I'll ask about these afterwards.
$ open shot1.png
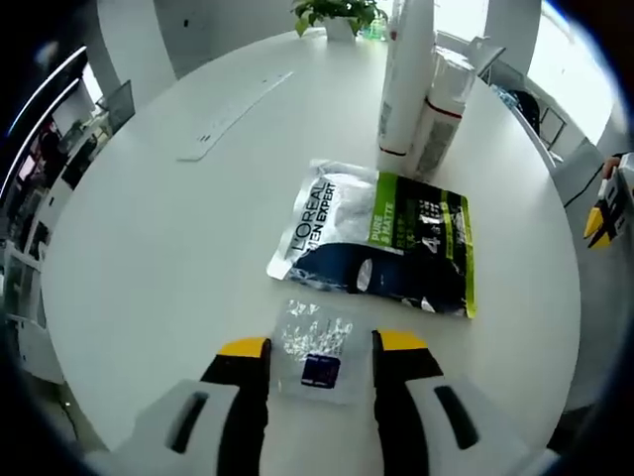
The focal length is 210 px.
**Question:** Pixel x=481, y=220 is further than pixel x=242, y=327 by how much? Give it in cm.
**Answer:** 3.2 centimeters

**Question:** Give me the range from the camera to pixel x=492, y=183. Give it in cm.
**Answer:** 18.6 centimeters

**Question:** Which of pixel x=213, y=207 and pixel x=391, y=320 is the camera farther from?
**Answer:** pixel x=213, y=207

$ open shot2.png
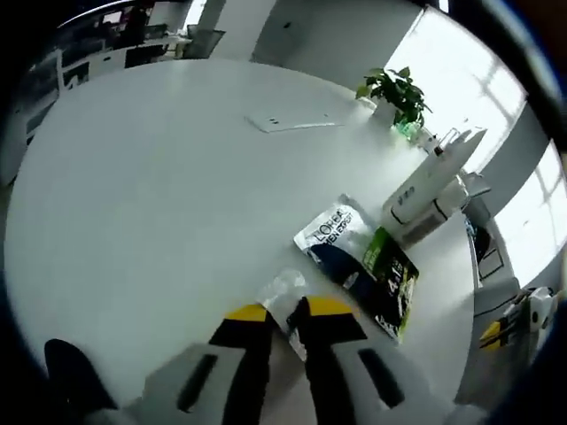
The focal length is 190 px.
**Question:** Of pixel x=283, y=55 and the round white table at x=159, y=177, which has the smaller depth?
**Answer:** the round white table at x=159, y=177

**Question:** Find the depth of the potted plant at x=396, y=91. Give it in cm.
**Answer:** 68.3 centimeters

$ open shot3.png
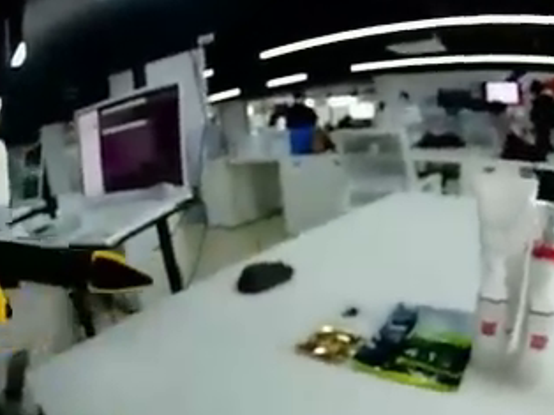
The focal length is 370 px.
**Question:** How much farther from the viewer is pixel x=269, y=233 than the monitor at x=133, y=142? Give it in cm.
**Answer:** 264.3 centimeters

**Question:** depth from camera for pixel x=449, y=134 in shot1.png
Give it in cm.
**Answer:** 12.1 centimeters

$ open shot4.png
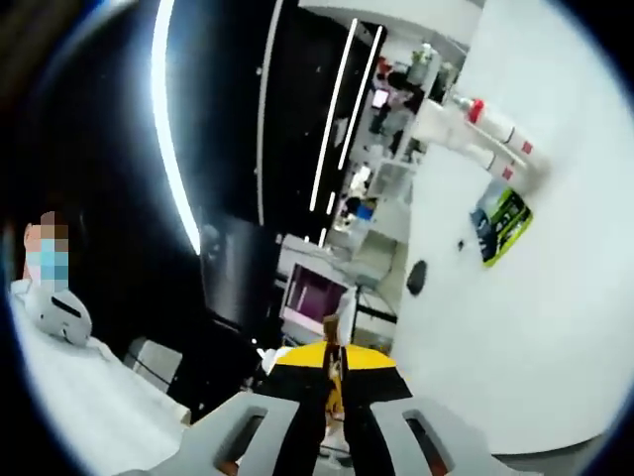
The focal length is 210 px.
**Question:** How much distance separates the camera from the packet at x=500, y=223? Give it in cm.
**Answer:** 24.5 centimeters

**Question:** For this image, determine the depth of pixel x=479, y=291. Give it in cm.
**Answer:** 25.8 centimeters

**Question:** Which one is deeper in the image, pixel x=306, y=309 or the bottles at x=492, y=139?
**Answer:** pixel x=306, y=309

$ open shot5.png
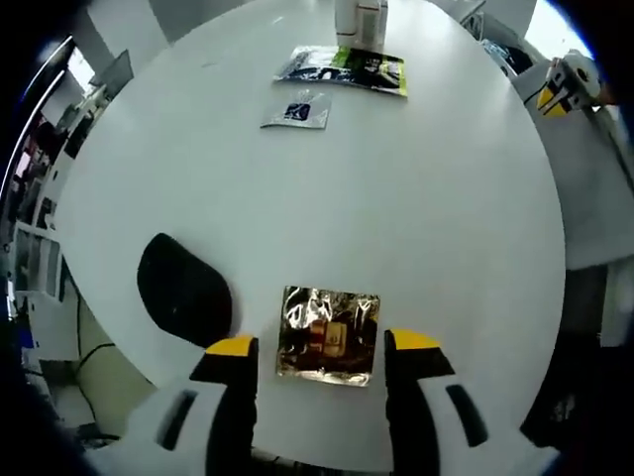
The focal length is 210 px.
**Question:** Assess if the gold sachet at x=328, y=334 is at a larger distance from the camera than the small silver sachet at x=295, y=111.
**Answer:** no

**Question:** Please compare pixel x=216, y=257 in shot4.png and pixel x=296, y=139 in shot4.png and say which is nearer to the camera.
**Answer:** pixel x=216, y=257 in shot4.png

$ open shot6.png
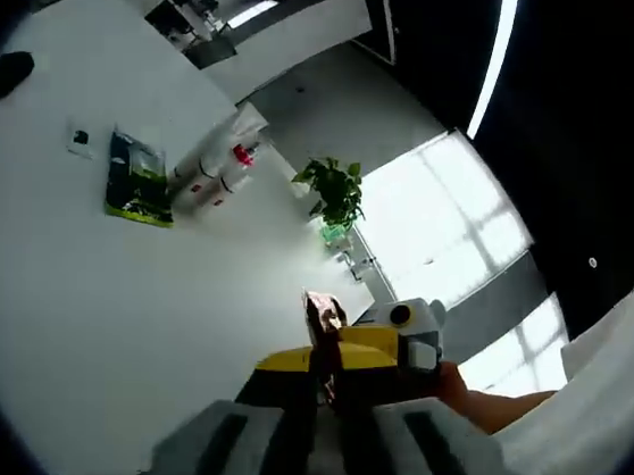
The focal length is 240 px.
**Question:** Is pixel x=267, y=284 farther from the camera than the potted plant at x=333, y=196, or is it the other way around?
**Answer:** the potted plant at x=333, y=196

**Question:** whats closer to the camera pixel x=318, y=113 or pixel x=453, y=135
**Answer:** pixel x=453, y=135

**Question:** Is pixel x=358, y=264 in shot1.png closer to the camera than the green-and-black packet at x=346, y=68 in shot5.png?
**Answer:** yes

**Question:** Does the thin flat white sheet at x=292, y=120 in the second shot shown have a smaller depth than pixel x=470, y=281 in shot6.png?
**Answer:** yes

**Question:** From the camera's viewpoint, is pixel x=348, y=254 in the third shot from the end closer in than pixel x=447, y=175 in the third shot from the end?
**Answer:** no

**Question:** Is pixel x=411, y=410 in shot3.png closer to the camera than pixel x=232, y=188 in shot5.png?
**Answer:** no

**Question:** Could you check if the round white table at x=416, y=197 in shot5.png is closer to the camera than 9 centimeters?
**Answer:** no

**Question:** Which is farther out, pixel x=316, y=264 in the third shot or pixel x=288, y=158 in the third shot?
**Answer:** pixel x=288, y=158 in the third shot

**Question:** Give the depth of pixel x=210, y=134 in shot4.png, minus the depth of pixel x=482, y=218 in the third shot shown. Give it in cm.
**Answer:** 166.3 centimeters

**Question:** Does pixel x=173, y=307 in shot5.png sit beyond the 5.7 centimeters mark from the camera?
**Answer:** yes

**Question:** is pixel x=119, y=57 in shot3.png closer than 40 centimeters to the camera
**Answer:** no

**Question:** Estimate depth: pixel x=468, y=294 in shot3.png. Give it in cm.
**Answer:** 46.0 centimeters

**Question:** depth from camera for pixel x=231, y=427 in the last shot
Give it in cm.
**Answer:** 4.9 centimeters

